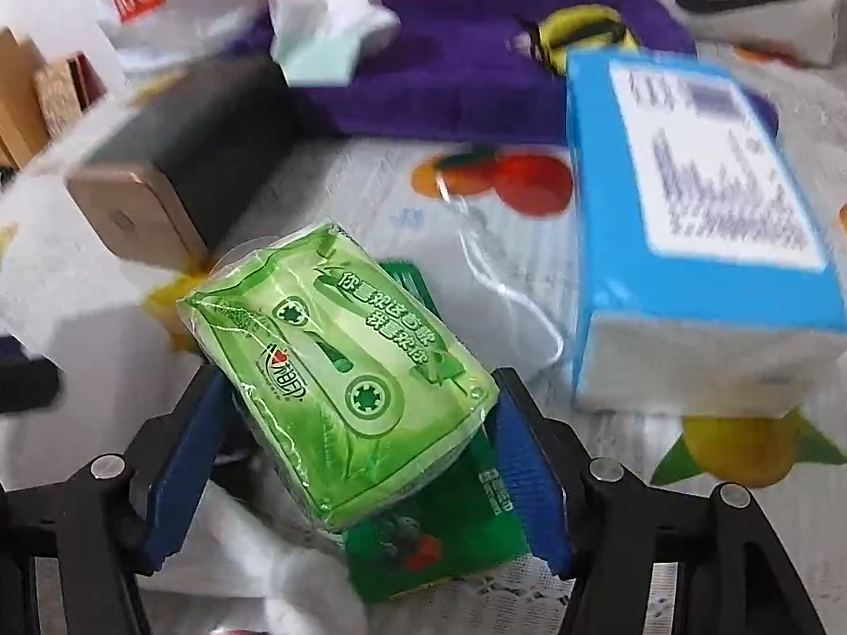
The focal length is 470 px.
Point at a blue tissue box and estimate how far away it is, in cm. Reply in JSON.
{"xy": [713, 307], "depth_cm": 9.2}
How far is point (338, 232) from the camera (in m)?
0.133
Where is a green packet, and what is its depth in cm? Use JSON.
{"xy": [358, 390], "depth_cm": 10.3}
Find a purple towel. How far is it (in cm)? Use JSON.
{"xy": [452, 78], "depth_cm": 23.8}
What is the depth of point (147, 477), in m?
0.071
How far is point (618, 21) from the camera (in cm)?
26.7
